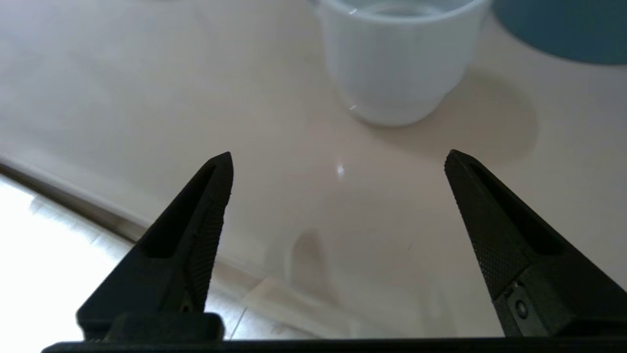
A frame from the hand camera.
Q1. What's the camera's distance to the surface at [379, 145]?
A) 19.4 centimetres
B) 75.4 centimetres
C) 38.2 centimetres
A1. A) 19.4 centimetres

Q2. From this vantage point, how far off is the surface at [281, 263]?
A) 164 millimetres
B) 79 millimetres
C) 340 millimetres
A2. A) 164 millimetres

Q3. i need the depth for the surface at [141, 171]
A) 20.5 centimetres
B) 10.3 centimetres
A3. A) 20.5 centimetres

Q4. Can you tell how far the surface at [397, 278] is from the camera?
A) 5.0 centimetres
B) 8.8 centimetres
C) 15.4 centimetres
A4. C) 15.4 centimetres

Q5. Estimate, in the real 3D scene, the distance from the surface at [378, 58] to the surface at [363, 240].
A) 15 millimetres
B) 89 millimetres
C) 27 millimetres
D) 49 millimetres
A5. B) 89 millimetres

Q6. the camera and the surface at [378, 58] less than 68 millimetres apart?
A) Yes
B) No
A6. B) No

